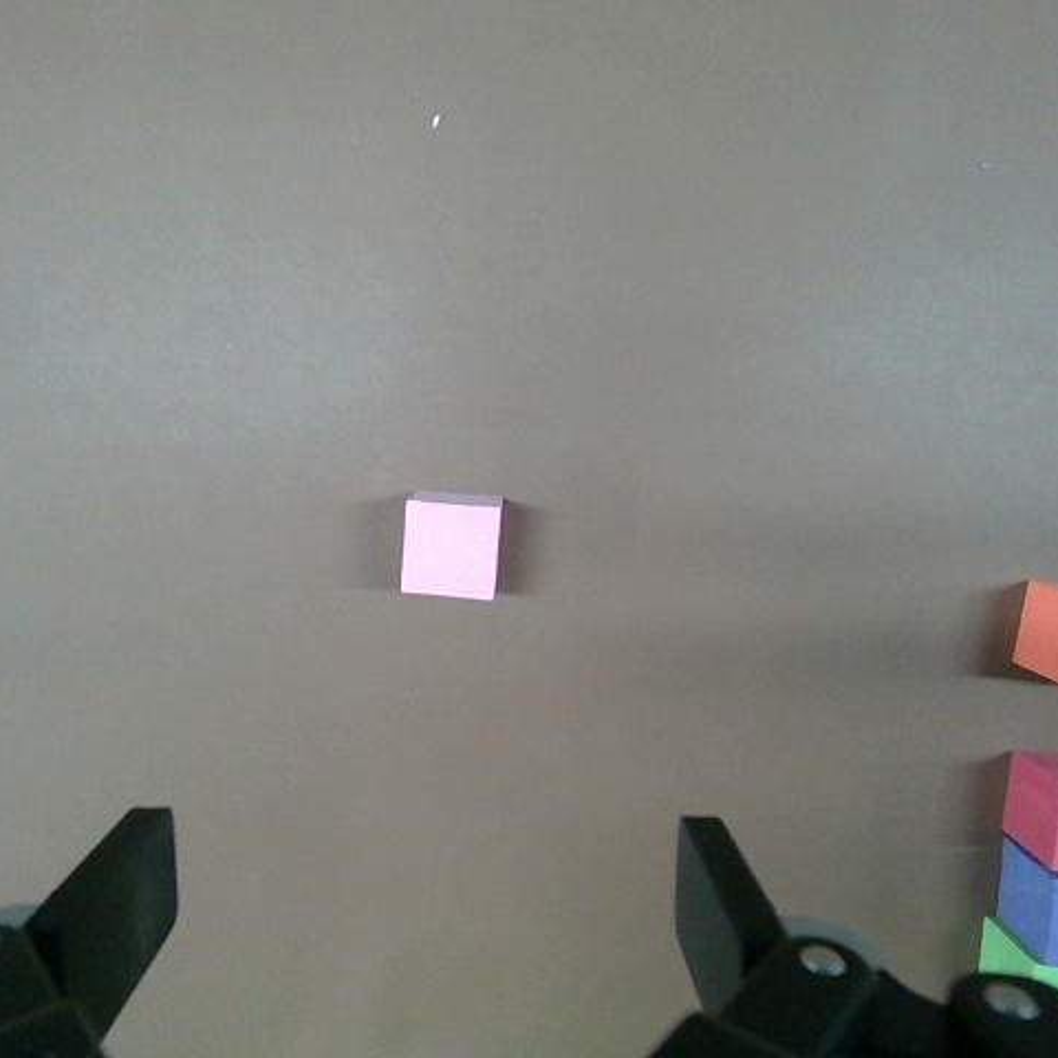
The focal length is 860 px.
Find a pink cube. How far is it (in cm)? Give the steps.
Position in the image: (452, 530)
Edges: (447, 595), (455, 494)
Size in the image = √((455 − 447)² + (595 − 494)²) = 101 px
True size ≈ 6.5 cm
Depth = focal length × true size / size in the image = 860 × 6.5 / 101 = 55.3 cm
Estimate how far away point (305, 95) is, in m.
0.573
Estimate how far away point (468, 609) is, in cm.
61.3
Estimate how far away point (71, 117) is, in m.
0.583
